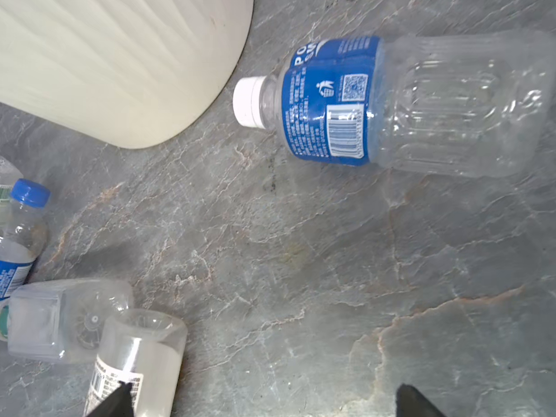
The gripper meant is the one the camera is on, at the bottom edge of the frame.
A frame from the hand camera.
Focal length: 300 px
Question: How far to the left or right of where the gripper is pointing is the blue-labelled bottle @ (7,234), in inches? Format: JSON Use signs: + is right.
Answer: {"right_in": -10.3}

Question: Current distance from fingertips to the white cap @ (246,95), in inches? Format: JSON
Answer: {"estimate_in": 6.6}

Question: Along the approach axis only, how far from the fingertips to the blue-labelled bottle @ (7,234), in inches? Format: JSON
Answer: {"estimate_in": 8.6}

